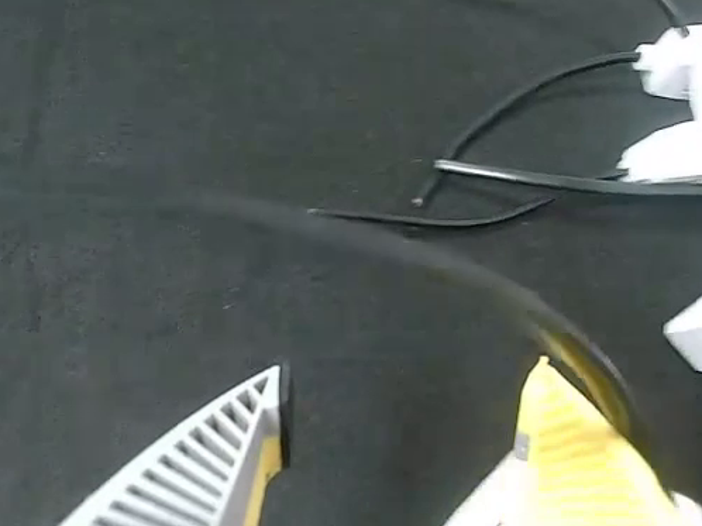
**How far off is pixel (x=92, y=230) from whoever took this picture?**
233 mm

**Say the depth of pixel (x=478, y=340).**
230 mm

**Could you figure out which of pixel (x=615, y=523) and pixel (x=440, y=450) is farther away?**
Pixel (x=440, y=450)

